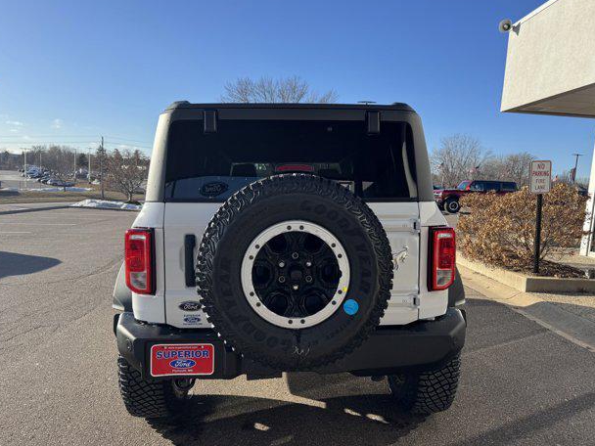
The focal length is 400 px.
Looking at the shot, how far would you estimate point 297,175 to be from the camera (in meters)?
1.95

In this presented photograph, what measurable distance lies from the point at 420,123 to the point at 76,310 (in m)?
4.72

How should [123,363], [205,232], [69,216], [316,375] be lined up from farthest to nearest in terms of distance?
1. [69,216]
2. [316,375]
3. [123,363]
4. [205,232]

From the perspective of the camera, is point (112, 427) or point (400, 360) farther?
point (112, 427)

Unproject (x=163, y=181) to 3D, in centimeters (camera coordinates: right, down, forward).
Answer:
(-75, -23, 226)

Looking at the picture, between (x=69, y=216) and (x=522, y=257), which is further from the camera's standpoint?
(x=69, y=216)

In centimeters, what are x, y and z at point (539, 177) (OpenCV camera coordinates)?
(379, -71, 628)

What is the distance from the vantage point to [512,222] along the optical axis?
7.06 meters

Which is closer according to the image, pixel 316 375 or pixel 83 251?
pixel 316 375

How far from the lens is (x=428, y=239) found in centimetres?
225

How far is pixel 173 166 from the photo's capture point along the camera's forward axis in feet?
7.82

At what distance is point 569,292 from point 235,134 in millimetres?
5663

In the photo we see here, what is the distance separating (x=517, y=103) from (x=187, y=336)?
10316mm

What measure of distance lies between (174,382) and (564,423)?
262cm

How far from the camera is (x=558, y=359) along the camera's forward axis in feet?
12.4

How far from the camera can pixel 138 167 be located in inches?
1291

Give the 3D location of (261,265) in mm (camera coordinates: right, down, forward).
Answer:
(-170, 203, 1916)

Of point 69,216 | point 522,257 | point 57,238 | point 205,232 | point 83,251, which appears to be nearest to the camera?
point 205,232

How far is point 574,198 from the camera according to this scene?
269 inches

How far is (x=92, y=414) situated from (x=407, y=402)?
7.09ft

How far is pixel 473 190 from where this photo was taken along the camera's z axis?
22.8 meters

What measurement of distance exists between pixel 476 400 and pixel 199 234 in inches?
94.2

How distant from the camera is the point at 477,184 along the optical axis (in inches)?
928
